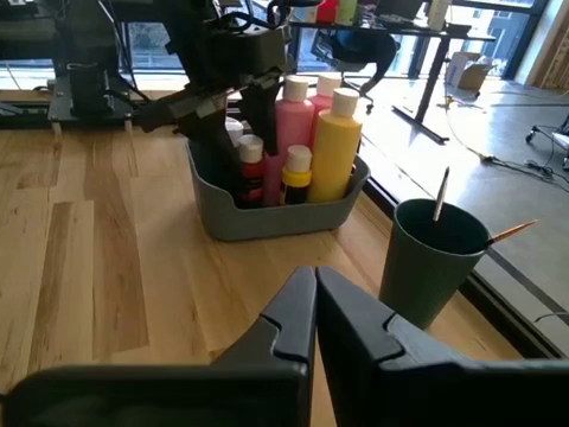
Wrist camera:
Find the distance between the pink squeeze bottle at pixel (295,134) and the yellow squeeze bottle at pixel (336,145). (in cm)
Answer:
4.8 centimeters.
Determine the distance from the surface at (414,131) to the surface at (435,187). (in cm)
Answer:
94.5 centimeters.
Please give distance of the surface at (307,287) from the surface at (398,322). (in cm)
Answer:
2.3 centimeters.
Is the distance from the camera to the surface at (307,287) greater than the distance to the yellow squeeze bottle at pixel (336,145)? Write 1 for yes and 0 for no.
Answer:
0
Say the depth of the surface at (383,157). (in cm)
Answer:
269.1 centimeters.
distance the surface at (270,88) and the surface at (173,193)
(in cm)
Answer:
19.6 centimeters.
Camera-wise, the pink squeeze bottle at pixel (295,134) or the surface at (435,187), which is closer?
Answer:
The pink squeeze bottle at pixel (295,134).
